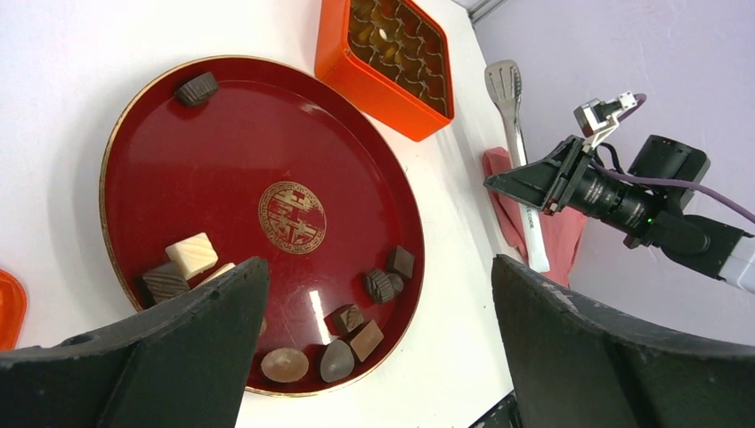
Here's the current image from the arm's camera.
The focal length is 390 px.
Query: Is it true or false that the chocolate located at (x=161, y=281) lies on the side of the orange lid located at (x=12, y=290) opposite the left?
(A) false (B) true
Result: B
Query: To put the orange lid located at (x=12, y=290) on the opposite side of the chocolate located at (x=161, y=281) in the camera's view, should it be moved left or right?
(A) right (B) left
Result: A
